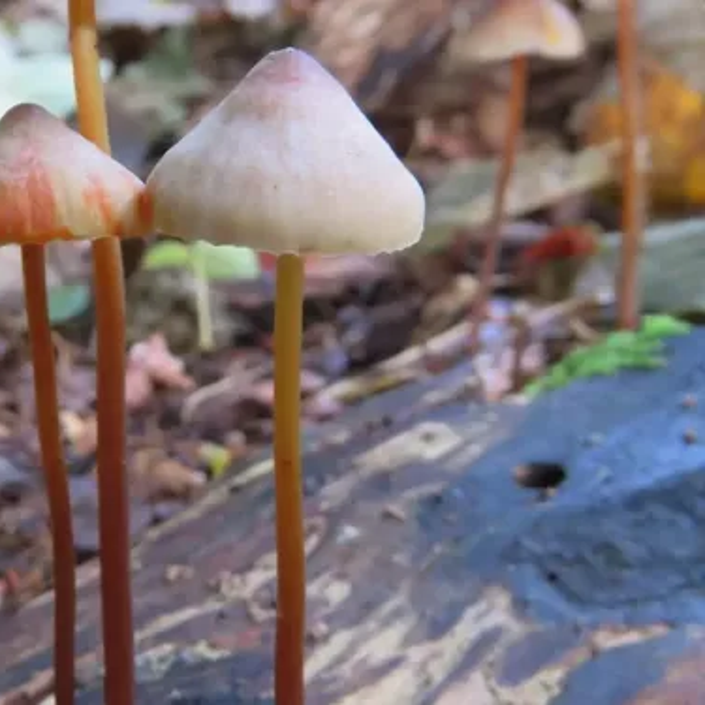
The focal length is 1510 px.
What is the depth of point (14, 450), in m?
0.207
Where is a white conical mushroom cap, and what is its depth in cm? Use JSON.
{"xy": [288, 170], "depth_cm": 12.8}
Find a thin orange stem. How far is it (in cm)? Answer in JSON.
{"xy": [501, 196], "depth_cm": 21.6}
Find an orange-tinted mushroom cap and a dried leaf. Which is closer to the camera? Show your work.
Orange-tinted mushroom cap: at (36, 188), depth ≈ 13.3 cm
Dried leaf: at (521, 192), depth ≈ 26.8 cm
Comparison: 13.3 < 26.8
Closer to the camera: orange-tinted mushroom cap
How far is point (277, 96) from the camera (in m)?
0.132
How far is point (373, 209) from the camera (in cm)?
12.9
